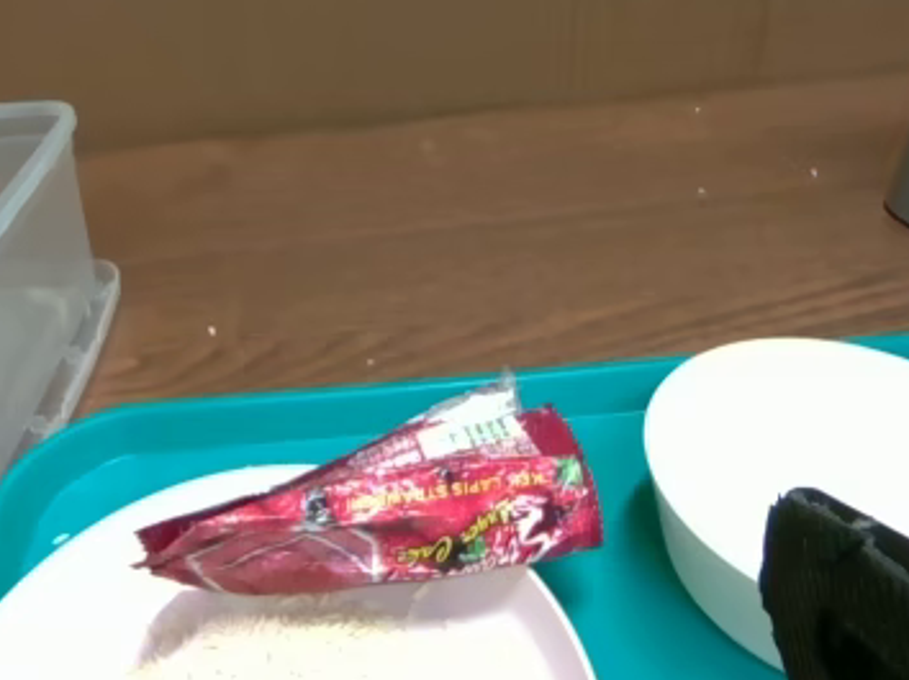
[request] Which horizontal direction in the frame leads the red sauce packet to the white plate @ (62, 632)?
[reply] left
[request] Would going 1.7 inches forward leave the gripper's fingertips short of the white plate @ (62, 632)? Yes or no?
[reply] Yes.
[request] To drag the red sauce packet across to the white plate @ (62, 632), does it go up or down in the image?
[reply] down
